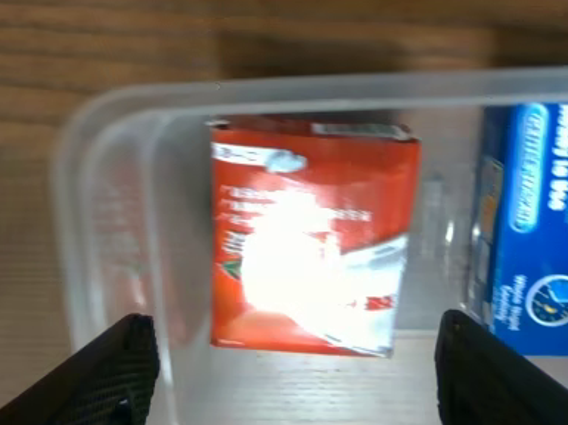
object width the orange-red packet (millimetres): 67
farther from viewpoint the orange-red packet vs the container: container
the blue carton camera distance (millimetres): 161
